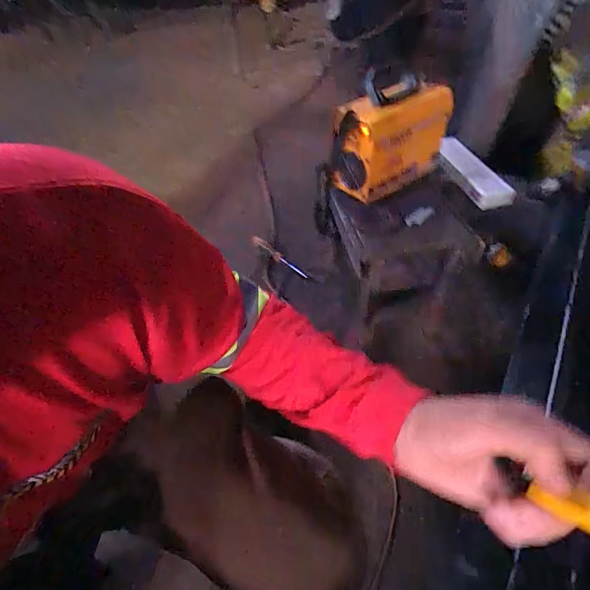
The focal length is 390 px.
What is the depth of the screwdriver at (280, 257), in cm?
120.0
